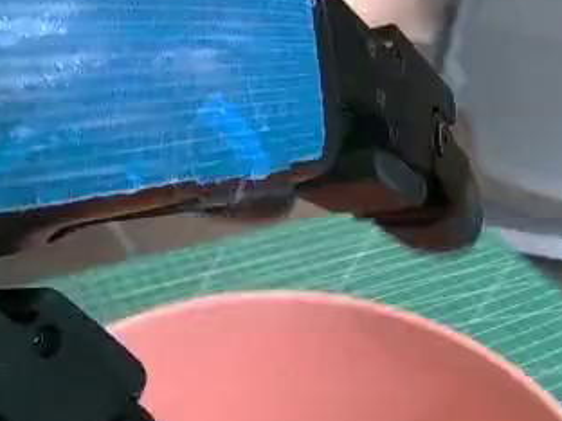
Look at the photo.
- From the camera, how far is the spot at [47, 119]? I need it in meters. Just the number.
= 0.059
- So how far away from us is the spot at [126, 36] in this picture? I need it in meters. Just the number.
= 0.063
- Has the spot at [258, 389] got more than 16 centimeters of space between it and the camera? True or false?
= true
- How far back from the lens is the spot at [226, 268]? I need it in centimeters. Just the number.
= 43.1
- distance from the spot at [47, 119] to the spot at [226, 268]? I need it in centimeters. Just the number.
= 37.5
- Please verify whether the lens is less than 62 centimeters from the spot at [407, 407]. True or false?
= true
